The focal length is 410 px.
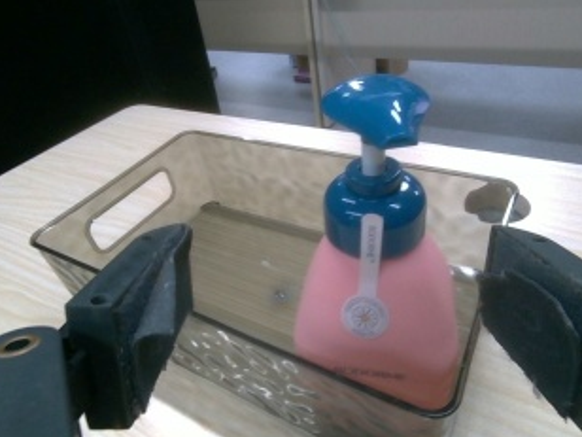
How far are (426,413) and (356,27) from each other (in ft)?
5.038

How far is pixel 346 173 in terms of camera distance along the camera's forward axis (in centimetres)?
14.5

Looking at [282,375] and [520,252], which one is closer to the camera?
[520,252]

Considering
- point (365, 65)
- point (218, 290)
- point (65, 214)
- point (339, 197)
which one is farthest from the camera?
point (365, 65)

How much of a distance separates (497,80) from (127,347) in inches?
88.68

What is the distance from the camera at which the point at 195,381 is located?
0.823 ft

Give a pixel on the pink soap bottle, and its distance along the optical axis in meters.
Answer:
[376, 309], 0.150 meters

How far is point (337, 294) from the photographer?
0.156 m

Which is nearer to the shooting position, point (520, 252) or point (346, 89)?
point (520, 252)

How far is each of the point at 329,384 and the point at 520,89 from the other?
207.6cm

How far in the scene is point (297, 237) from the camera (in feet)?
1.109

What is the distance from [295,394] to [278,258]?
145 millimetres

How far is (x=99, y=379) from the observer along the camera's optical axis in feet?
0.223

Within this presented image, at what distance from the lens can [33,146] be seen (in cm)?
111.3

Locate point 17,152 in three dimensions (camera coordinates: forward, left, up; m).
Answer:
(1.074, 0.709, 0.172)

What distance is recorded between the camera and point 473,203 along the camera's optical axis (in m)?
0.252

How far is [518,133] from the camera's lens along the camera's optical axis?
1.574 meters

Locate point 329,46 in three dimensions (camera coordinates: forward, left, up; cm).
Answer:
(156.0, -14.9, 65.5)
